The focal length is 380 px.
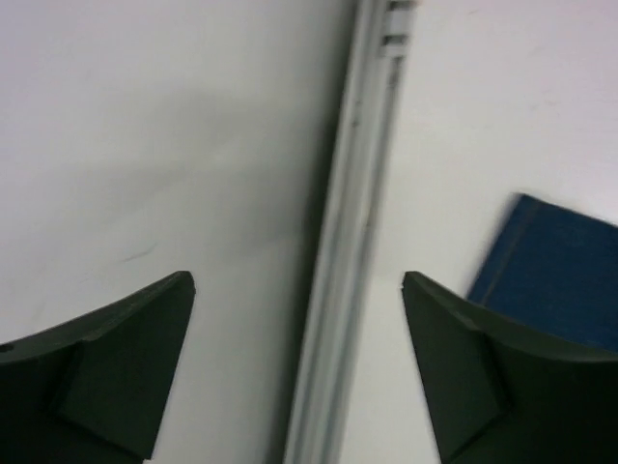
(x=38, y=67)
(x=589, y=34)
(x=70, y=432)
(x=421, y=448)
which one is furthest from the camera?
(x=421, y=448)

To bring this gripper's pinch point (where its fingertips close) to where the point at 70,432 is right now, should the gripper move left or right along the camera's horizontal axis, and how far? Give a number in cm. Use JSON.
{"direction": "left", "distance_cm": 4.2}

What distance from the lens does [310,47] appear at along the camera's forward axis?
0.333 meters

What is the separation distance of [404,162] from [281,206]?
120mm

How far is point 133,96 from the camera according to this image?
22.2cm

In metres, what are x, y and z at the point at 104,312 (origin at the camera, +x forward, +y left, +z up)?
(0.099, 0.055, -0.020)

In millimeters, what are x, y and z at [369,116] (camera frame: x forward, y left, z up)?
(331, -51, 106)

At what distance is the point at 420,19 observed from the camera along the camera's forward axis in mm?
306

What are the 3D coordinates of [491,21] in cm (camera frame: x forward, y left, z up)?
(28.6, -13.8, 16.5)

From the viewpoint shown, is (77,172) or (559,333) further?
(559,333)

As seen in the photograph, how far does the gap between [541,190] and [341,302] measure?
18.9 centimetres

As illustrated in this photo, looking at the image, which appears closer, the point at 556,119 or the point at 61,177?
the point at 61,177

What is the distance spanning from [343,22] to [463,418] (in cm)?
36.2

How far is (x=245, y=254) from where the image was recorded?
0.340m

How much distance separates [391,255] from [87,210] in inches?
9.15

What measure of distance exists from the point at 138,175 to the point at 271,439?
0.369 metres

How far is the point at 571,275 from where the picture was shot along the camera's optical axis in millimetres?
278

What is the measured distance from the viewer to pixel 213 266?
31.2 cm

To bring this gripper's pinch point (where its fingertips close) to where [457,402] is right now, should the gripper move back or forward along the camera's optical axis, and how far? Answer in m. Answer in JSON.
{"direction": "back", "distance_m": 0.056}

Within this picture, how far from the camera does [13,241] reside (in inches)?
7.52

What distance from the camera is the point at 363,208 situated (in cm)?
34.0

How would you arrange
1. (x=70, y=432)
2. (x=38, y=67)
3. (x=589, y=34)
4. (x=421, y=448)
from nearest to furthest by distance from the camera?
(x=70, y=432) < (x=38, y=67) < (x=589, y=34) < (x=421, y=448)

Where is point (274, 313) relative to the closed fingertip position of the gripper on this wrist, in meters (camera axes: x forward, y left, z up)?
(0.250, 0.033, -0.064)

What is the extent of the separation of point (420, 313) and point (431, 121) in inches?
9.03

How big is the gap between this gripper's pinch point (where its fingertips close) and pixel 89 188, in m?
0.145

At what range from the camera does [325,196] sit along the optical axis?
0.411 m

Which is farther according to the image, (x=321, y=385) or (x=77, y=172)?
(x=321, y=385)
